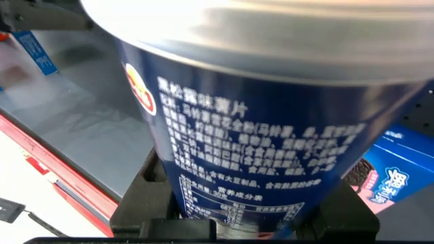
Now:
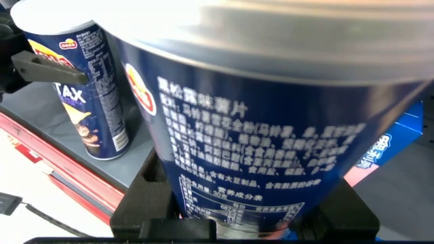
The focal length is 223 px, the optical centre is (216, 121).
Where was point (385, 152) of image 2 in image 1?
[401, 190]
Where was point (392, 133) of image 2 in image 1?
[410, 172]
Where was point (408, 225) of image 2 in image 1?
out of view
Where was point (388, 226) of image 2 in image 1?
out of view
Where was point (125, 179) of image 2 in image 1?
hidden
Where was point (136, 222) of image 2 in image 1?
on the gripper
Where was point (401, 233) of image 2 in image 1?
out of view
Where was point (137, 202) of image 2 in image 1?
on the gripper
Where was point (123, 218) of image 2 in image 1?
on the gripper
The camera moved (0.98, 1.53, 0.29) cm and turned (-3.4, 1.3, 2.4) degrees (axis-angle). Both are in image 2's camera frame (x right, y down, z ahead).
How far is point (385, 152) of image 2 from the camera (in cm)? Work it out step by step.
Same point in image 1: (401, 190)
Lens distortion: small
Without the rotation = (401, 190) rotated by (3.4, -1.3, -2.4) degrees = (392, 167)
Shift in y = 167 - 152 = 15 px
Pixels from centre = 167 - 121 = 46 px
Depth = (focal length × move down - pixels from centre × move ahead) / shift = (223 × 1.53 - 46 × 0.29) / 15 = (341.19 - 13.34) / 15 = 327.85 / 15 = 21.9 cm
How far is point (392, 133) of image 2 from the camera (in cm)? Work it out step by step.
Same point in image 1: (410, 172)
Lens distortion: small
Without the rotation = (410, 172) rotated by (3.4, -1.3, -2.4) degrees = (401, 150)
Shift in y = 150 - 133 = 17 px
Pixels from centre = 150 - 121 = 29 px
Depth = (focal length × move down - pixels from centre × move ahead) / shift = (223 × 1.53 - 29 × 0.29) / 17 = (341.19 - 8.41) / 17 = 332.78 / 17 = 19.6 cm
